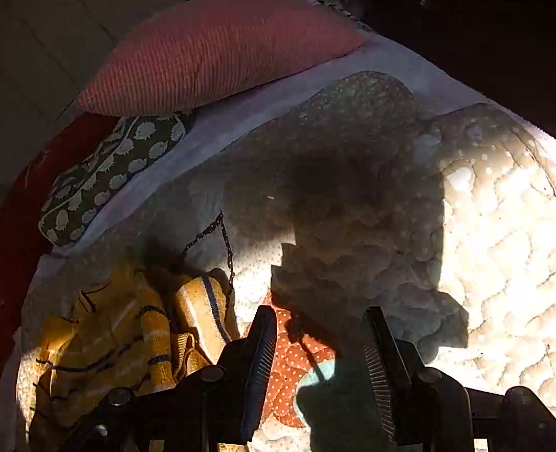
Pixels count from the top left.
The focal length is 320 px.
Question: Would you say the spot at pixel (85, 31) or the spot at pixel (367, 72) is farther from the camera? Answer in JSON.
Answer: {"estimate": "spot at pixel (85, 31)"}

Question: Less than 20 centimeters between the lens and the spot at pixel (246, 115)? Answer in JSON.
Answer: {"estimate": false}

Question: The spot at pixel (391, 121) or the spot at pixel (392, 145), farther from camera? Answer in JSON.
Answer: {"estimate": "spot at pixel (391, 121)"}

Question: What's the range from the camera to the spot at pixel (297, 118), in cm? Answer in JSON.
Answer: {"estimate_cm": 36.6}

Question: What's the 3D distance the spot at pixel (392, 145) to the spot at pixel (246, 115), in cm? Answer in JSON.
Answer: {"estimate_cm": 33.2}

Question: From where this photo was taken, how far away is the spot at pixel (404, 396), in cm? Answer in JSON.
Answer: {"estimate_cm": 6.5}

